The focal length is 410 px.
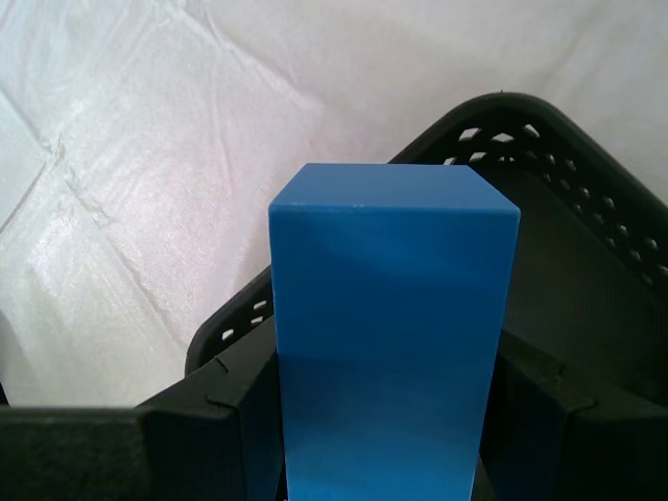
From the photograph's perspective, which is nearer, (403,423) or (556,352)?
(403,423)

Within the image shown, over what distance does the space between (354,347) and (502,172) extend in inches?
5.91

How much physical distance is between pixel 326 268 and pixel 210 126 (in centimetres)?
24.5

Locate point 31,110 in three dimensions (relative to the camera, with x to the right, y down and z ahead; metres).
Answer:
(-0.301, -0.139, 0.390)

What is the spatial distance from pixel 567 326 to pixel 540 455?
0.12 metres

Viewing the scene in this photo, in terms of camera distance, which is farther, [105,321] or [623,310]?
[105,321]

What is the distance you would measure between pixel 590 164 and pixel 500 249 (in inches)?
3.55

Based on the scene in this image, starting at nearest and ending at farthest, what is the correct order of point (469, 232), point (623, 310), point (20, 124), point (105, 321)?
1. point (469, 232)
2. point (623, 310)
3. point (105, 321)
4. point (20, 124)

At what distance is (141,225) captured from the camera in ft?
0.97

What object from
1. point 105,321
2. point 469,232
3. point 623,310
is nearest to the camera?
point 469,232

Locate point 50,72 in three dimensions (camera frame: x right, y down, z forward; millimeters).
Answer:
(-280, -174, 385)

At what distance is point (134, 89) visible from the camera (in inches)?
12.75

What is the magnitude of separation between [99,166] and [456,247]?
0.35 metres

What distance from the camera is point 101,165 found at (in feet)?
1.08

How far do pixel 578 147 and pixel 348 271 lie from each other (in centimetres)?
10.5

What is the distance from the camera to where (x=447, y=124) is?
0.15m

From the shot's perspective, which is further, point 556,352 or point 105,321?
point 105,321

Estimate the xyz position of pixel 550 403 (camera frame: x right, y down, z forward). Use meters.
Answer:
(0.032, 0.023, 0.061)

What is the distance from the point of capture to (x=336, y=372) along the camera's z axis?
0.08 metres

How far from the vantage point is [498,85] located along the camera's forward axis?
20.0cm

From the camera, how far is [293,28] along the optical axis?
260 millimetres

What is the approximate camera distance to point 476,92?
20.4 centimetres

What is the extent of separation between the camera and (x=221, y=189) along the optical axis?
0.878 ft
